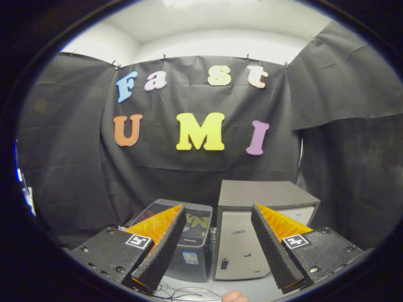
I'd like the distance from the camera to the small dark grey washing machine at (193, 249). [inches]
15.0 in
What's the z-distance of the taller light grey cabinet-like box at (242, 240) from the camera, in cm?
36.0 cm
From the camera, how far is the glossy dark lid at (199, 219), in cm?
63.1 cm
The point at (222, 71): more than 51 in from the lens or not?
no
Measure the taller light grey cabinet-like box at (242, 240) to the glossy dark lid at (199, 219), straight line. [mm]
313 mm
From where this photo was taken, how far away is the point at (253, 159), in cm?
98.0 cm
